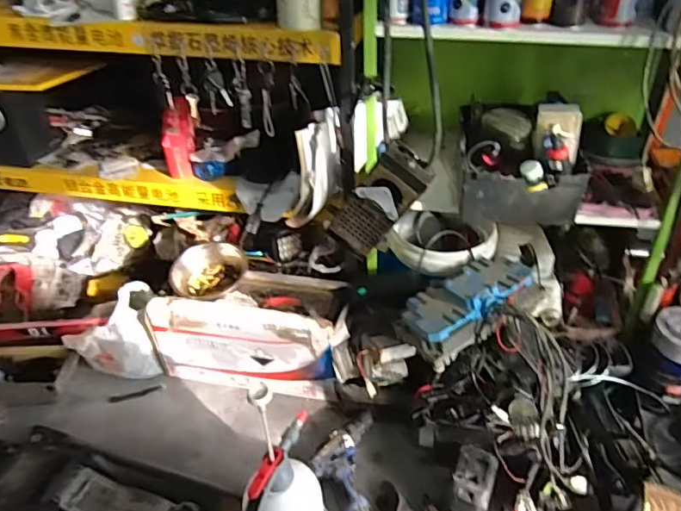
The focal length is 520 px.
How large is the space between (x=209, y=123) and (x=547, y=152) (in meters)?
0.850

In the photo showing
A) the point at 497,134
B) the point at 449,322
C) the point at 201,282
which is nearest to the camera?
the point at 449,322

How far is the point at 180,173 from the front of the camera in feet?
4.007

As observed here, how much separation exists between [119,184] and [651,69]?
1.154 m

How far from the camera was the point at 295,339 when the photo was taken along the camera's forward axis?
1.140 metres

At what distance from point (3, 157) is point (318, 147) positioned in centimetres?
83.6

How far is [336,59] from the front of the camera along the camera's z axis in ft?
3.155

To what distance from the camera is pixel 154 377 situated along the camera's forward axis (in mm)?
1361

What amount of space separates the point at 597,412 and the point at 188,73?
1.067m

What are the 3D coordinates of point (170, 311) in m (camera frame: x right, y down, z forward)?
(-0.375, 0.122, 1.200)

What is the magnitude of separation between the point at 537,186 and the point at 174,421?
0.964 metres

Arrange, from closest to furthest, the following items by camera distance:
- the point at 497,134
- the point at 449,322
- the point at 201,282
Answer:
the point at 449,322 < the point at 497,134 < the point at 201,282

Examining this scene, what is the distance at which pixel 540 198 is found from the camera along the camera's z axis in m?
0.984

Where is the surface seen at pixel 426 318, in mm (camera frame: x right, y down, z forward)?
(170, 122, 1023)

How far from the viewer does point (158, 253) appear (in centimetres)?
152.1

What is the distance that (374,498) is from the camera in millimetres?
1084

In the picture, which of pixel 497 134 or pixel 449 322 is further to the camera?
pixel 497 134

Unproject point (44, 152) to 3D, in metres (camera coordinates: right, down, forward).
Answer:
(-0.738, -0.262, 1.354)

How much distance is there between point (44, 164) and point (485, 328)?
1.120 metres

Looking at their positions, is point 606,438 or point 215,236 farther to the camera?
point 215,236

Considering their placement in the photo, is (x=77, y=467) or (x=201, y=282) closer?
(x=77, y=467)

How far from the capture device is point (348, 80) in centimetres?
98.3

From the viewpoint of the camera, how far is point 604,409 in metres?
1.029
